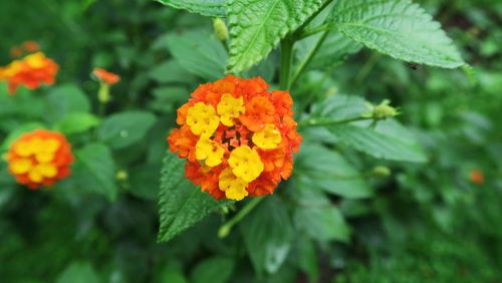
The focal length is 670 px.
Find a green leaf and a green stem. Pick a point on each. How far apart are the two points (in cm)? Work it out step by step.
Green leaf: at (381, 140), depth ~ 23.2 cm
Green stem: at (329, 121), depth ~ 23.4 cm
Offset in the image plane ~ 1.9 cm
Depth offset = 23.4 - 23.2 = 0.2 cm
Straight-line distance = sqrt(offset in the image plane**2 + depth offset**2) = sqrt(1.9**2 + 0.2**2) = 1.9 cm
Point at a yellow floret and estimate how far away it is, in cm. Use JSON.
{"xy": [245, 163], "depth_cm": 18.1}
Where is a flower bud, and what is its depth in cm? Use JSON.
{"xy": [382, 110], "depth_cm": 21.8}
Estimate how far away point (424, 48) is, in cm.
18.8
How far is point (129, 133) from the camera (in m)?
0.294
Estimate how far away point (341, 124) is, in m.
0.232
